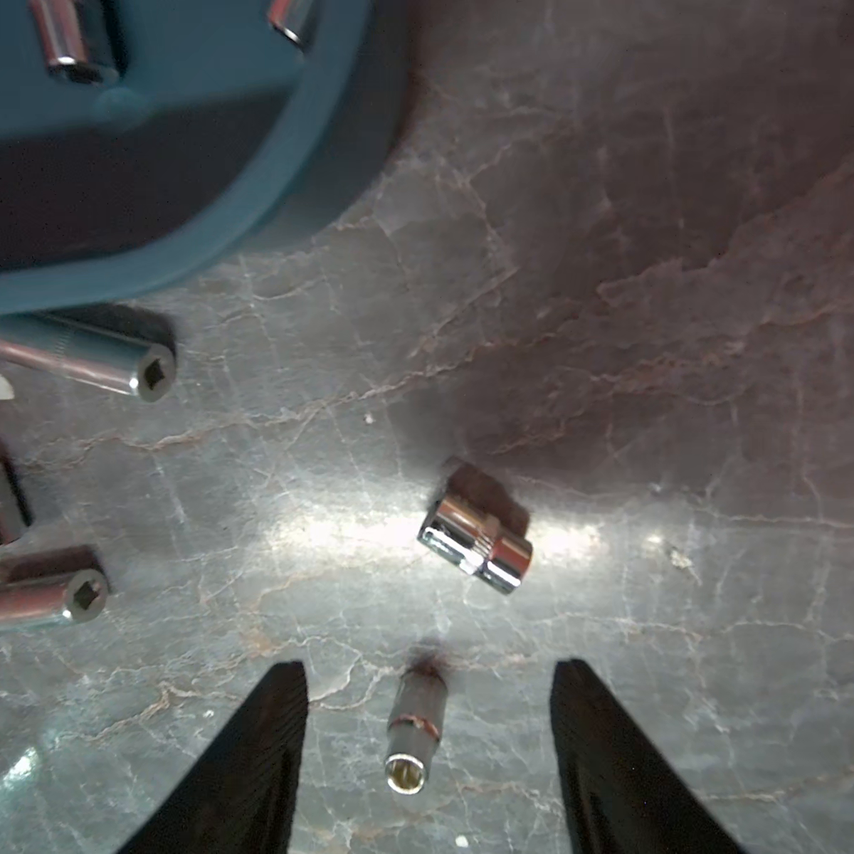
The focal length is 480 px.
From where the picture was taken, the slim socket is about 13.8 centimetres away.
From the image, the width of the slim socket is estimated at 1.6 centimetres.
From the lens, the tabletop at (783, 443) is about 12.3 centimetres away.
